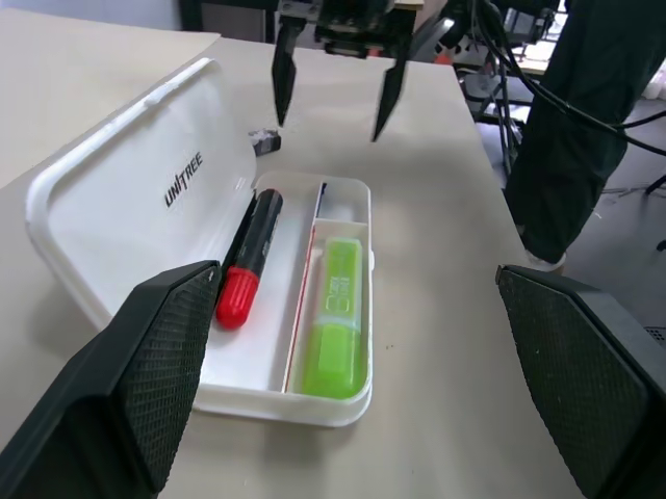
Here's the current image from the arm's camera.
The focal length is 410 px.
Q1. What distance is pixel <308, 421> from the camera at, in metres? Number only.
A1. 0.164

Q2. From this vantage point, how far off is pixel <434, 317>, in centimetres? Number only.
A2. 21.4

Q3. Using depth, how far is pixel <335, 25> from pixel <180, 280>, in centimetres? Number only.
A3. 23.7

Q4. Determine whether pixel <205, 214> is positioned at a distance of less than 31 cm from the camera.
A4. yes

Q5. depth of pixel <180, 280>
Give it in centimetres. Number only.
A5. 8.1

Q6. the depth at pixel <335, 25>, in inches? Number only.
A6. 10.3

